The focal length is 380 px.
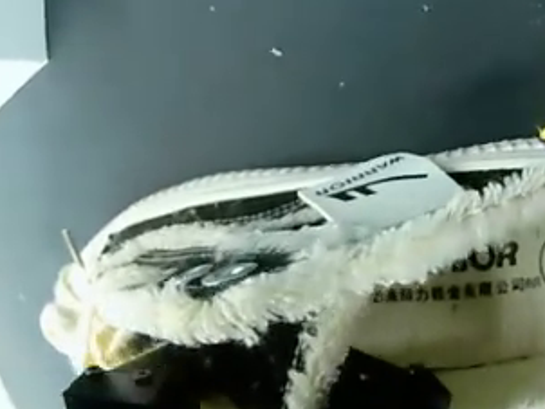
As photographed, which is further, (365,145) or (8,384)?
(8,384)

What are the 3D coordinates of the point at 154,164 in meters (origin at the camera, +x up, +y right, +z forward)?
(0.021, -0.061, 0.191)

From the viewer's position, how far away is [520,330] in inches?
4.12

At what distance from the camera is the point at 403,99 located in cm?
13.2

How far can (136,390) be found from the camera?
0.079 meters

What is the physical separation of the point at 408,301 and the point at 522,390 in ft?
0.170

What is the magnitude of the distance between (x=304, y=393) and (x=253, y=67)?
0.423ft

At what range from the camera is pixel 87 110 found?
8.23 inches

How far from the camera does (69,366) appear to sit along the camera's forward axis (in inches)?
11.19

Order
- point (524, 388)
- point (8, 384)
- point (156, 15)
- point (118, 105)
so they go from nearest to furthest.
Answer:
point (524, 388) < point (156, 15) < point (118, 105) < point (8, 384)

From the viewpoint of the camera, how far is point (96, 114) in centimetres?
20.6

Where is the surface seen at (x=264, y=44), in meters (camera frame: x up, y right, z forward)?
(0.068, -0.003, 0.152)

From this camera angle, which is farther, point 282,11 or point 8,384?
point 8,384

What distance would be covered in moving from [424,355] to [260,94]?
0.122m

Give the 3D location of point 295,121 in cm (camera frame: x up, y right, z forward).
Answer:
(3.4, 0.9, 15.3)

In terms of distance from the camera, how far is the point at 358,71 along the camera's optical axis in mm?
138

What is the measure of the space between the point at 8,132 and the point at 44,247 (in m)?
0.106

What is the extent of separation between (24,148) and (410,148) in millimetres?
274

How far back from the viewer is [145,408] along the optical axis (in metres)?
0.073

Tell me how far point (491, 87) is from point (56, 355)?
37.5 centimetres

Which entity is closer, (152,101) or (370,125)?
(370,125)

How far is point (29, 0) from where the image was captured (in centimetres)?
20.5

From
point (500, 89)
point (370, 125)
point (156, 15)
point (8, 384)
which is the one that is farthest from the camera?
point (8, 384)
